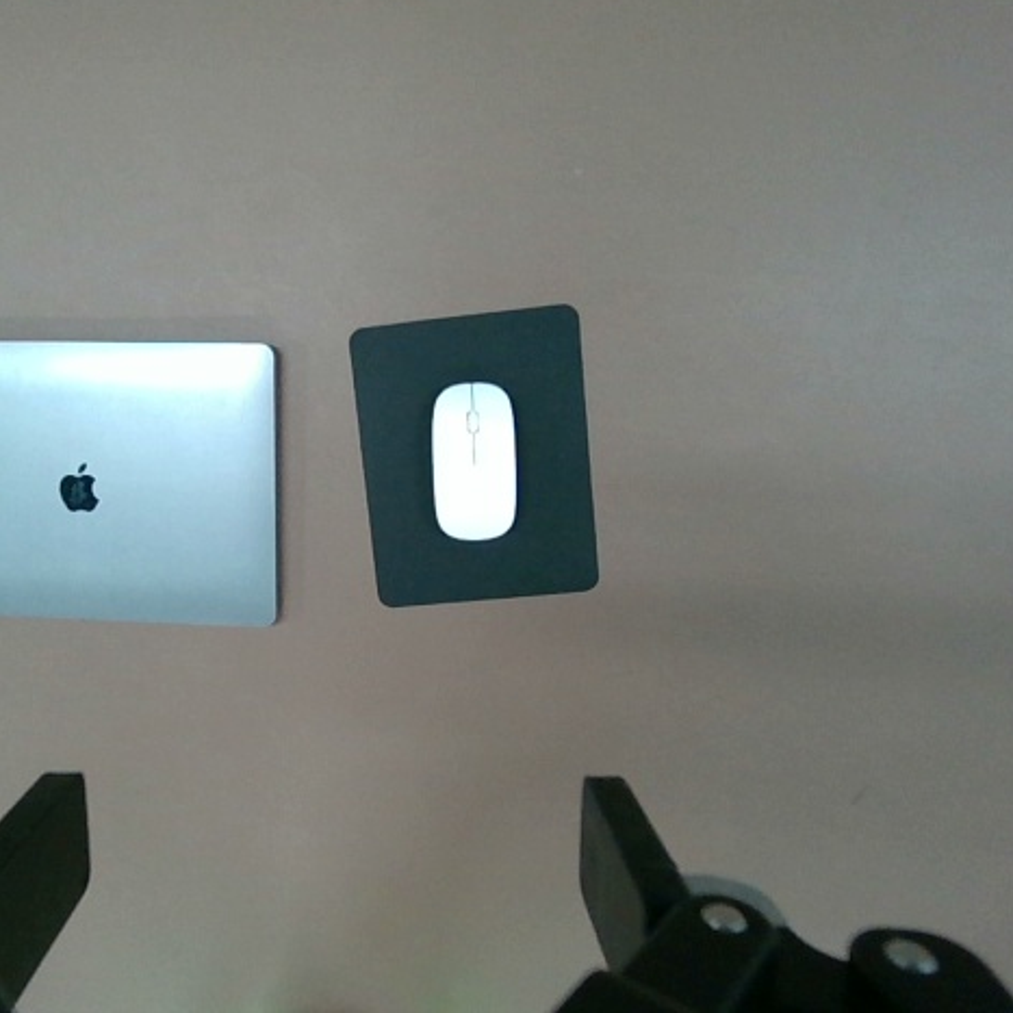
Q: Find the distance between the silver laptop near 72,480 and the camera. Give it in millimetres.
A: around 634 mm
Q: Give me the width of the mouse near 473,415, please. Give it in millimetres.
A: around 58 mm
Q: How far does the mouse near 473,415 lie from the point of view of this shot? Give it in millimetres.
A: around 593 mm
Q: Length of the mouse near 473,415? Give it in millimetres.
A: around 113 mm
